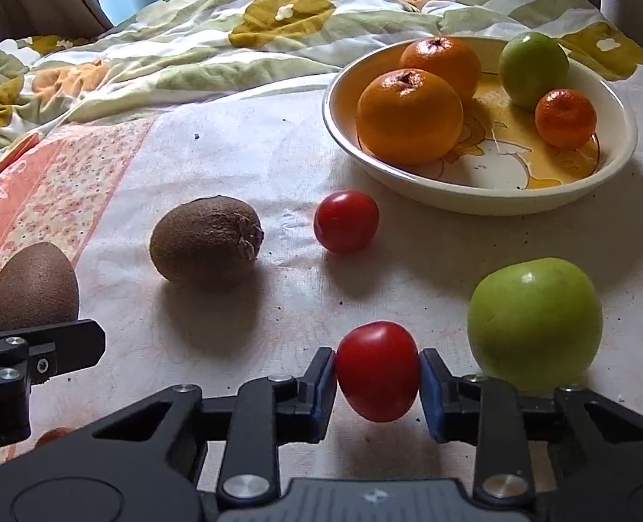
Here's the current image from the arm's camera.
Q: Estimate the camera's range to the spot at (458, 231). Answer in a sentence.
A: The camera sees the spot at (458, 231) at a depth of 22.4cm.
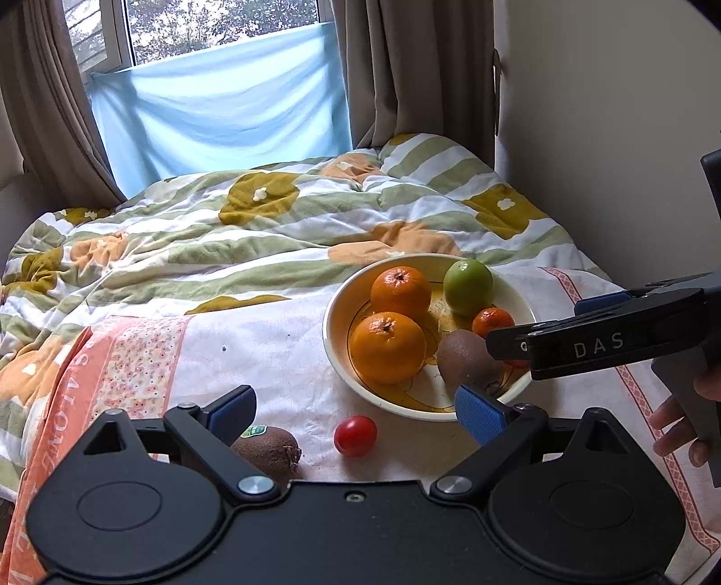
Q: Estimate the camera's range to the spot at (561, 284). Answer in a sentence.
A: The camera sees the spot at (561, 284) at a depth of 35.4cm.
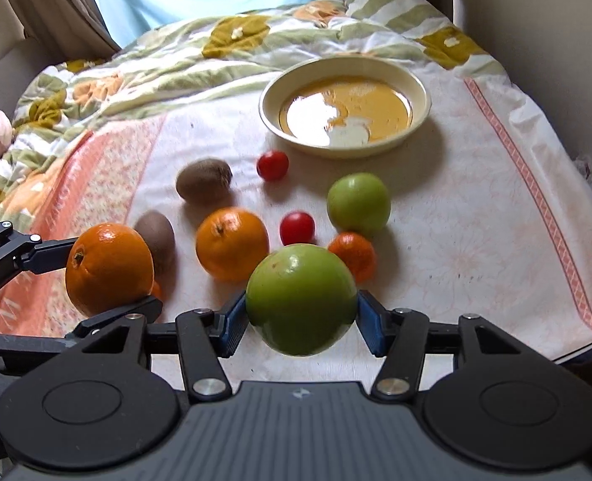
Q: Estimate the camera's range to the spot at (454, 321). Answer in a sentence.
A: The camera sees the spot at (454, 321) at a depth of 21.7cm.
